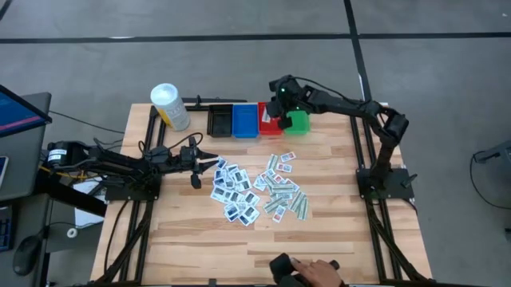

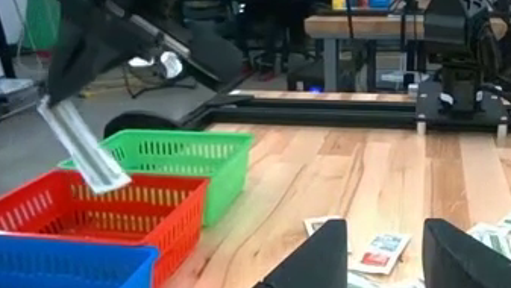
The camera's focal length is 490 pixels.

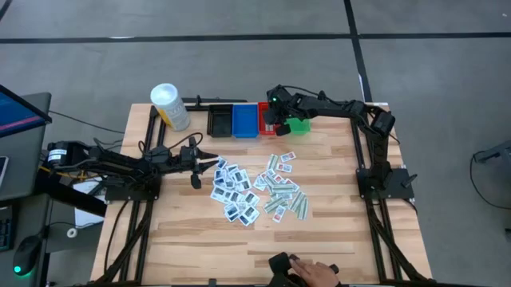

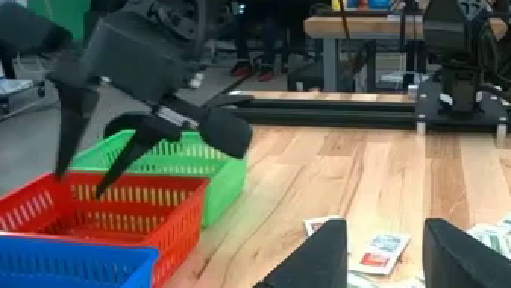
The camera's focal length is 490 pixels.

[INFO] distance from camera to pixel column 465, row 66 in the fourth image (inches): 24.6
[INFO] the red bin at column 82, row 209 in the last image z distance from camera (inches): 18.6
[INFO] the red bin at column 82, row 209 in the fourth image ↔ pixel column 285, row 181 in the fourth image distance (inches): 7.9
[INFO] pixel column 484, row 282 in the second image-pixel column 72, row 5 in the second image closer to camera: pixel column 484, row 282 in the second image
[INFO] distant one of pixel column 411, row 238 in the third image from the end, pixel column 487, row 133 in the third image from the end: pixel column 487, row 133 in the third image from the end
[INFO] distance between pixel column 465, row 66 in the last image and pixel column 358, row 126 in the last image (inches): 6.6
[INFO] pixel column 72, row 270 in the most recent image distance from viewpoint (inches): 13.6
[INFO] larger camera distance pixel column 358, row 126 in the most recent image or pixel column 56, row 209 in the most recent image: pixel column 358, row 126 in the most recent image
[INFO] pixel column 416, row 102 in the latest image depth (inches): 28.3
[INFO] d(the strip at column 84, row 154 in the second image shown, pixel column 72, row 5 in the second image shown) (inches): 3.8
